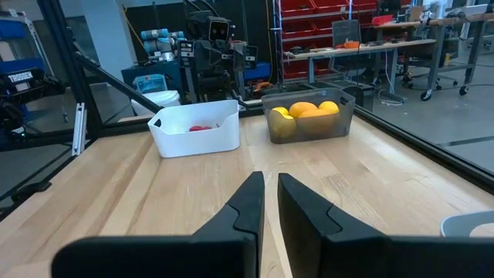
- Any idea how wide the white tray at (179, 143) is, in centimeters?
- My estimate is 18.4 cm.
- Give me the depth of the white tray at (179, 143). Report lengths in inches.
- Estimated at 21.0 in.
